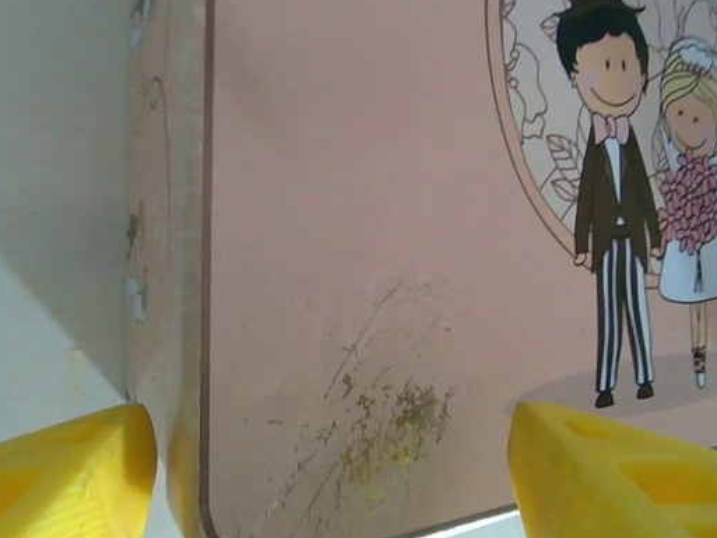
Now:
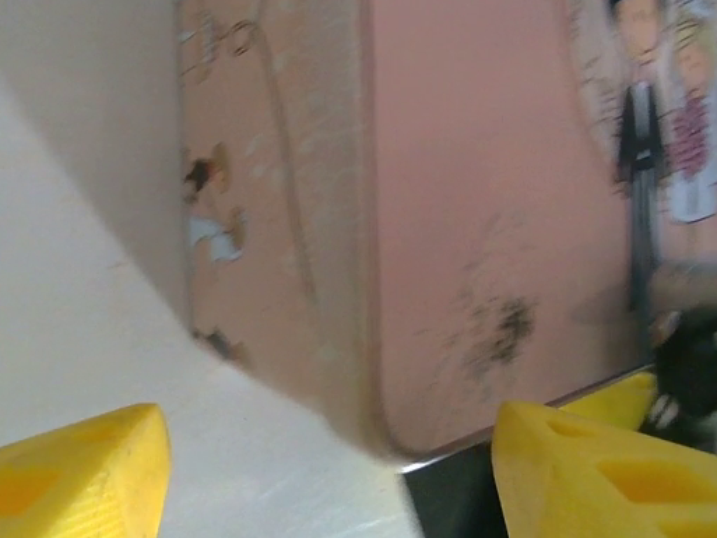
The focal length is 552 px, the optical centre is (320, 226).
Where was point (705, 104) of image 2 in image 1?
[711, 164]
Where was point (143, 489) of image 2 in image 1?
on the gripper
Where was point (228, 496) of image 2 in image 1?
out of view
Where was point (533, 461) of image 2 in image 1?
on the gripper
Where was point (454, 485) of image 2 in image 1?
out of view
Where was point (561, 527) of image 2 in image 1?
on the gripper
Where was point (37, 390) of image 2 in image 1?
out of view
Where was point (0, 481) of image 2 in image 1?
on the gripper
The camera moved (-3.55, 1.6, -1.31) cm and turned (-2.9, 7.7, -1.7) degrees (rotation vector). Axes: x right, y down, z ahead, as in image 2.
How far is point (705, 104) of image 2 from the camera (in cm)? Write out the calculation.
Same point in image 1: (711, 164)
Lens distortion: small
Without the rotation = (711, 164) rotated by (2.9, -7.7, 1.7) degrees = (613, 151)
Parallax in x = 613 - 705 = -92 px
Pixels from centre = 613 - 320 = 293 px
Depth = (focal length * move right - pixels from centre * move ahead) / parallax = (552 * (-3.55) - 293 * (-1.31)) / (-92) = (-1959.6 - (-383.83)) / (-92) = -1575.77 / (-92) = 17.1 cm
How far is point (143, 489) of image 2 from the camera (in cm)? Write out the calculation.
Same point in image 1: it moves with the camera, so can't triangulate
Estimated depth ~ 8.2 cm
